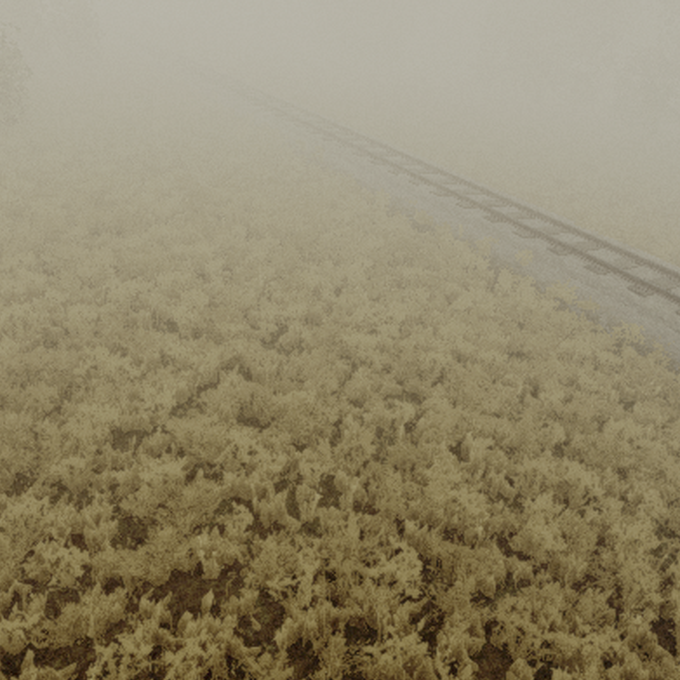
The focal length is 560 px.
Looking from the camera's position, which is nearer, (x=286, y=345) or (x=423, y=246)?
(x=286, y=345)

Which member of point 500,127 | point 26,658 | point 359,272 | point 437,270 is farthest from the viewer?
point 500,127

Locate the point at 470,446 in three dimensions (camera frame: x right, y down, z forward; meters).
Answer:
(1.93, 1.49, 8.39)

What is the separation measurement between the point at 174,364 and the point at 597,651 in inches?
269

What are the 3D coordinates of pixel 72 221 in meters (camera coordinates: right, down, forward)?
(-6.64, -3.02, 13.87)

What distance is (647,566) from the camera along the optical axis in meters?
6.71

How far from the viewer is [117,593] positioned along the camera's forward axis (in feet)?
19.7

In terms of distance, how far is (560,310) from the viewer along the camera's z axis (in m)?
12.7

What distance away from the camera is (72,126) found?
808 inches

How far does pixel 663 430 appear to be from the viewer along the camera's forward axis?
357 inches

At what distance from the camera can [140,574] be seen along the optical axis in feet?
19.5

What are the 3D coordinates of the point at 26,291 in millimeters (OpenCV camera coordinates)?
(-5675, -960, 10375)

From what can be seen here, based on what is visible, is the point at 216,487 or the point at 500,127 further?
the point at 500,127

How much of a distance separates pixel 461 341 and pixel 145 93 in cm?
2523

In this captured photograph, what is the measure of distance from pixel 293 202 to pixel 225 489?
10683mm

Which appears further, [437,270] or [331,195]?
[331,195]

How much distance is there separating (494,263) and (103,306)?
934 cm

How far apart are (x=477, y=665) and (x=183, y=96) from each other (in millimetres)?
29680

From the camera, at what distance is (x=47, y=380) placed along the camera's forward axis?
8469mm

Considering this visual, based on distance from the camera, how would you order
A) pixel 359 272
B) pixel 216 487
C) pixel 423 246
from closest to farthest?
pixel 216 487 → pixel 359 272 → pixel 423 246

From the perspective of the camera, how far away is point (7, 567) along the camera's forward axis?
6024mm
